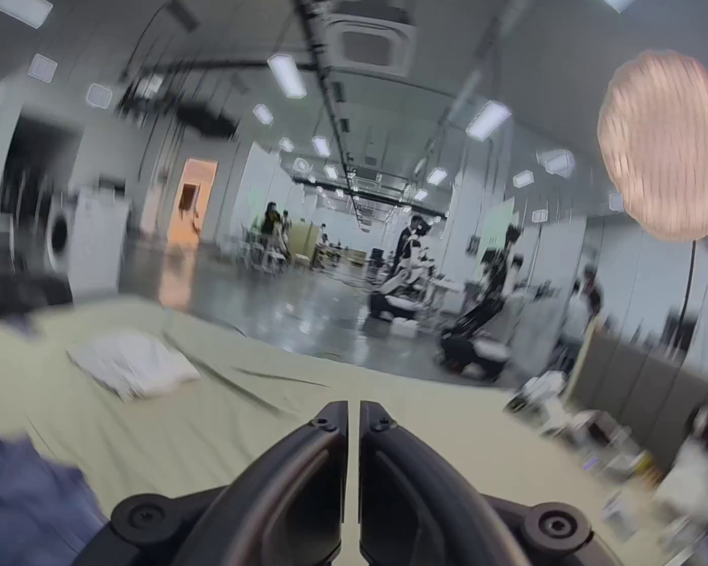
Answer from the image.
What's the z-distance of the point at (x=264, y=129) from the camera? From the lens, the point at (x=264, y=129) is about 245.2 in away.
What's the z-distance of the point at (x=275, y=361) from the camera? From the lens, the point at (x=275, y=361) is about 33.1 in away.
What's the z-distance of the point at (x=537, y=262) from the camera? From the lens, the point at (x=537, y=262) is about 119.3 in away.
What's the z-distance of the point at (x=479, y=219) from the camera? From the lens, the point at (x=479, y=219) is about 221.5 in away.
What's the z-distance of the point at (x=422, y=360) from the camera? From the lens, the point at (x=422, y=360) is about 105.8 in away.
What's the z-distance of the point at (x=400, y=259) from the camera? From the lens, the point at (x=400, y=259) is about 161.8 in away.
